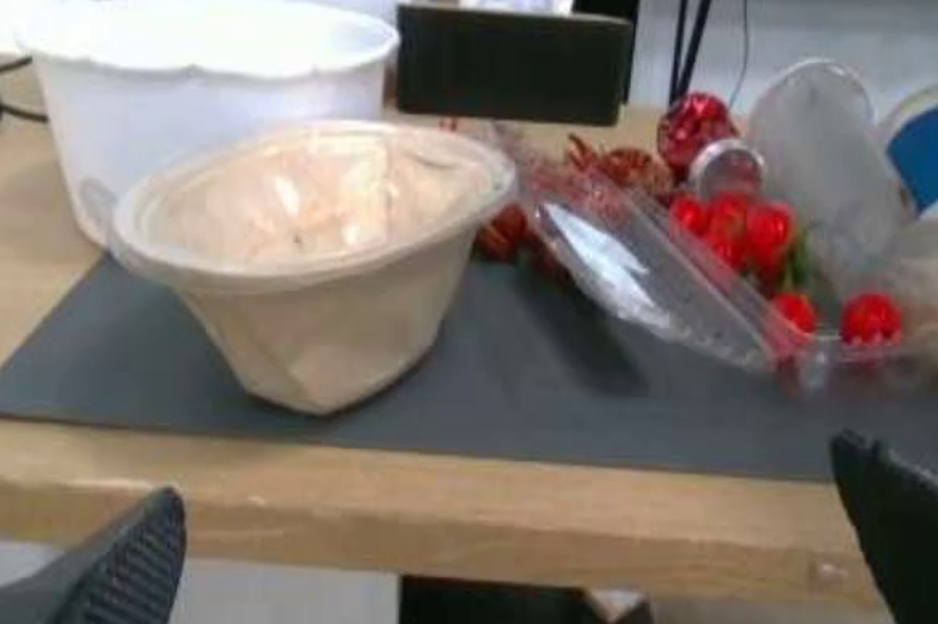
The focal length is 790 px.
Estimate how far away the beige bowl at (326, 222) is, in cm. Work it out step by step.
True span: about 12.1 cm
Edges: (246, 142), (437, 333)
Apparent span = sqrt((437 - 246)^2 + (333 - 142)^2) = 270 px
Depth = focal length * true span / apparent span = 790 * 12.1 / 270 = 35.4 cm
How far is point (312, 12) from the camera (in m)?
0.539
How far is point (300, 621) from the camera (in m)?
1.097
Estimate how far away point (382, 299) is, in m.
0.296
